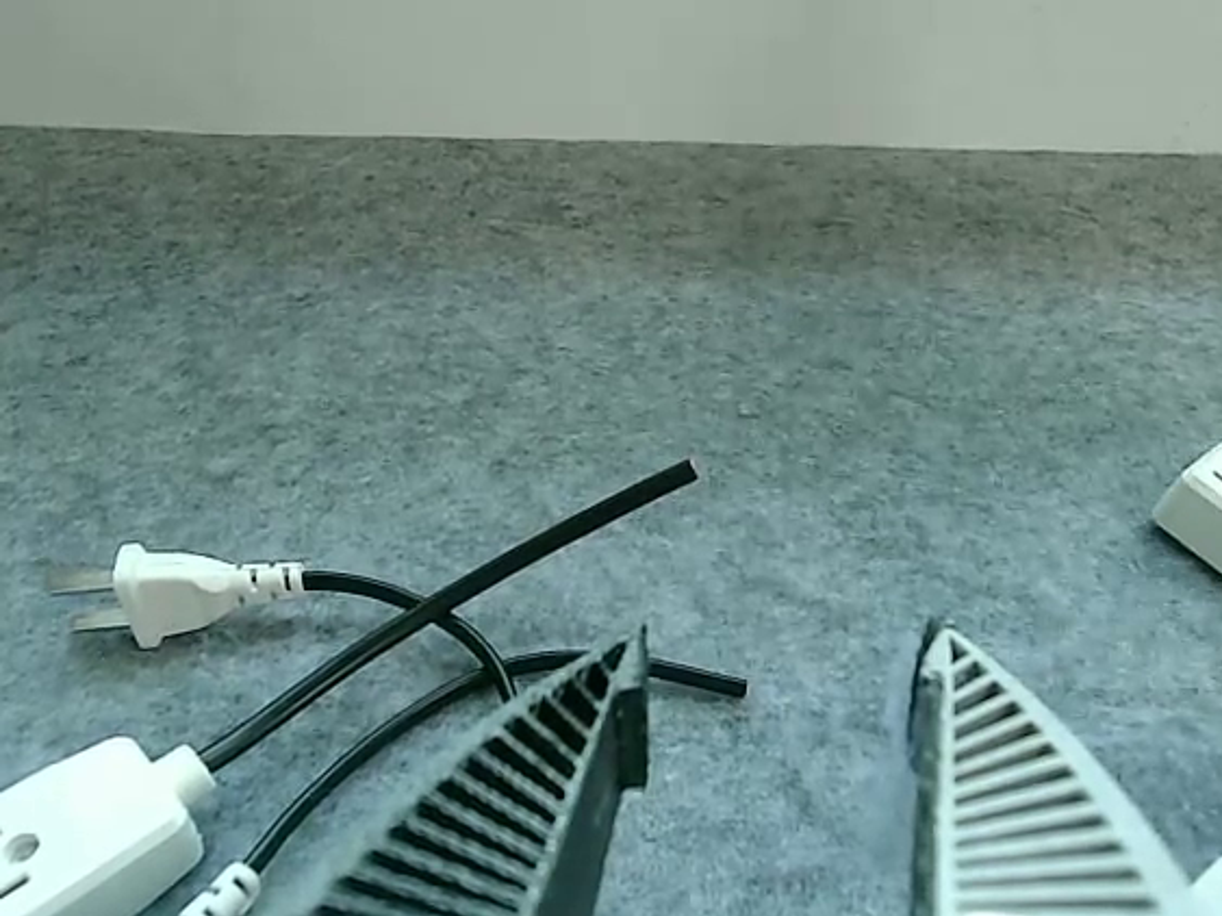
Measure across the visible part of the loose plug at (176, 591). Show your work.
Actual size ≈ 2.0 cm
Endpoints: (172, 636), (181, 551)
Size in pixels = sqrt((181 - 172)^2 + (636 - 551)^2) = 85 px
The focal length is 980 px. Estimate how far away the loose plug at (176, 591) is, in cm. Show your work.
Distance = focal length * actual size / size in pixels = 980 * 2.0 / 85 = 23.1 cm
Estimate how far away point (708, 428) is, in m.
0.31
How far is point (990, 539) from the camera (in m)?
0.28
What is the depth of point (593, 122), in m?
0.42
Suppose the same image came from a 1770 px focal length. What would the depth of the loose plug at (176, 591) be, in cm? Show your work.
Distance = focal length * actual size / size in pixels = 1770 * 2.0 / 85 = 41.6 cm
